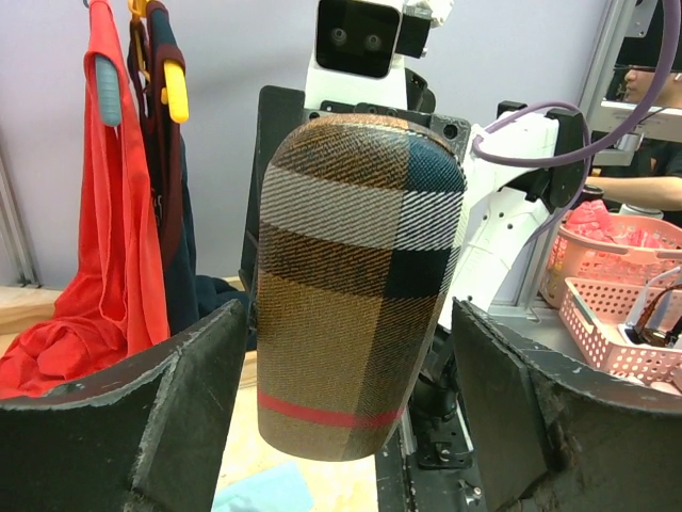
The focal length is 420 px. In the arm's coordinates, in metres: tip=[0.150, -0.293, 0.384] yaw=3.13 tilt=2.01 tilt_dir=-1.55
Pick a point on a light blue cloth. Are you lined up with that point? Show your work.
Light blue cloth: at (278, 490)
Going straight down, the gripper lands at: (341, 446)
Offset right in the picture ≈ -0.066 m
Offset up in the picture ≈ 0.188 m (measured parallel to the ground, though from here the point appears below the landing spot)
Picture right, in the arm's axes = (cos(yaw), sin(yaw)) = (cos(3.13), sin(3.13)) = (-1.000, 0.012)
Picture up, in the arm's axes = (-sin(yaw), cos(yaw)) = (-0.012, -1.000)
Move = offset right · picture right + offset up · picture up = -0.066 · (-1.000, 0.012) + 0.188 · (-0.012, -1.000) = (0.064, -0.189) m
New position = tip + move = (0.150, -0.293) + (0.064, -0.189) = (0.214, -0.482) m
Distance to move = √(0.064² + (-0.189)²) = 0.200 m
Lined up (within 0.02 m)? 0.200 ≥ 0.02, so no
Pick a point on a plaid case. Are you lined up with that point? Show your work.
Plaid case: at (363, 196)
Going straight down, the gripper lands at: (341, 446)
Offset right in the picture ≈ 0.002 m
Offset up in the picture ≈ -0.022 m (measured parallel to the ground, though from here the point appears above the landing spot)
Picture right, in the arm's axes = (cos(yaw), sin(yaw)) = (cos(3.13), sin(3.13)) = (-1.000, 0.012)
Picture up, in the arm's axes = (-sin(yaw), cos(yaw)) = (-0.012, -1.000)
Move = offset right · picture right + offset up · picture up = 0.002 · (-1.000, 0.012) + (-0.022) · (-0.012, -1.000) = (-0.002, 0.022) m
New position = tip + move = (0.150, -0.293) + (-0.002, 0.022) = (0.148, -0.271) m
Distance to move = √((-0.002)² + 0.022²) = 0.022 m
Lined up (within 0.02 m)? 0.022 ≥ 0.02, so no
